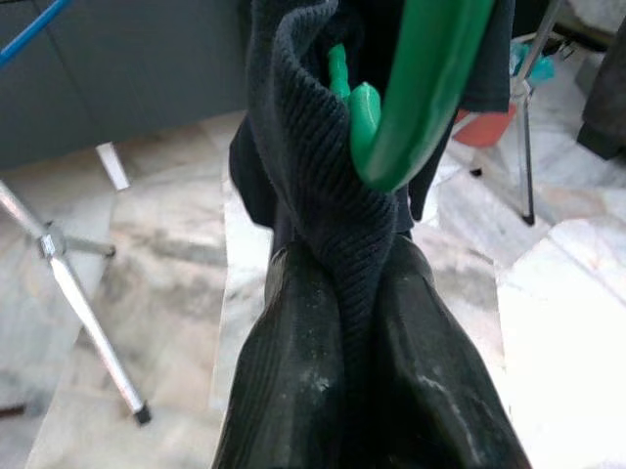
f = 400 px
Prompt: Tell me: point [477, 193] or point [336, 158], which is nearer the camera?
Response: It's point [336, 158].

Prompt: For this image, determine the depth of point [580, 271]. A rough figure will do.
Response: Point [580, 271] sits about 1.01 meters away.

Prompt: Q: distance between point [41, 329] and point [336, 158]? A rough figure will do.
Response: About 1.04 meters.

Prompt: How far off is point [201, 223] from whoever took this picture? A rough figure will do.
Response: The depth is 1.08 meters.

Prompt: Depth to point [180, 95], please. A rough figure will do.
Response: Estimated at 0.95 meters.

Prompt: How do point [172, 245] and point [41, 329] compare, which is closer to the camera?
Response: That would be point [41, 329].

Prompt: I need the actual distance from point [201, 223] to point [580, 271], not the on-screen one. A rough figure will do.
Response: I get 1.00 meters.

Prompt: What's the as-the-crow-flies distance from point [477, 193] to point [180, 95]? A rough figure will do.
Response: 0.87 meters

